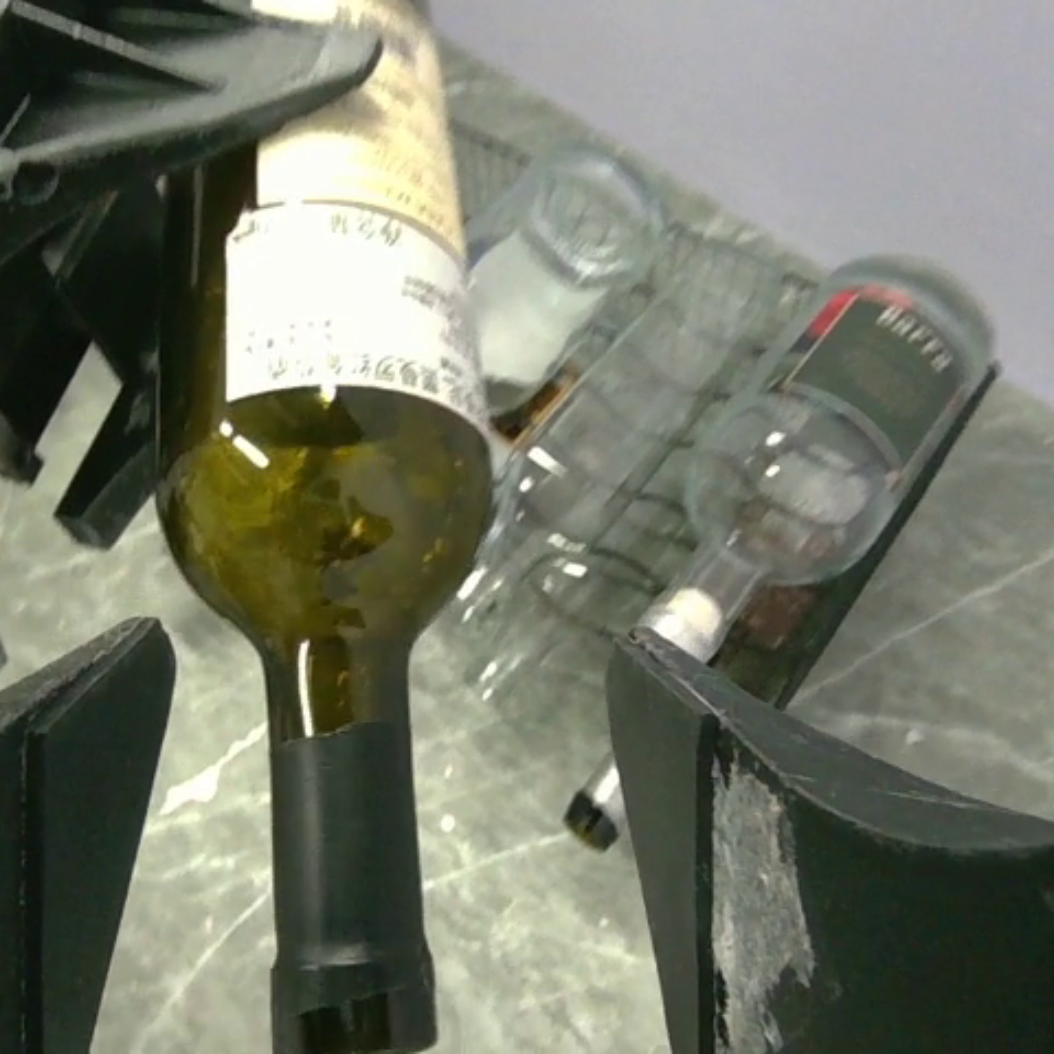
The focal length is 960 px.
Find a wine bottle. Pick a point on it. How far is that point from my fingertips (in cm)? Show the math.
Where the fingertips would meet: at (391, 642), depth ~ 14.9 cm
Wine bottle: at (323, 407), depth ~ 18.4 cm
Forward = object depth - fingertip depth = 18.4 - 14.9 = 3.5 cm
Right of the fingertips ~ -1.4 cm
Down from the fingertips ~ -4.1 cm
Total distance = sqrt(forward**2 + right**2 + down**2) = sqrt(3.5**2 + (-1.4)**2 + (-4.1)**2) = 5.6 cm
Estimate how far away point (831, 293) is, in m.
0.462
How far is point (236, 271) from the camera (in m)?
0.198
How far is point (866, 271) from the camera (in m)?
0.460
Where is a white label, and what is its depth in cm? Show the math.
Location: (350, 286)
Edge pixels: (226, 298), (473, 322)
Apparent size = sqrt((473 - 226)**2 + (322 - 298)**2) = 248 px
Actual size ~ 5.4 cm
Distance = focal length * actual size / apparent size = 960 * 5.4 / 248 = 20.9 cm
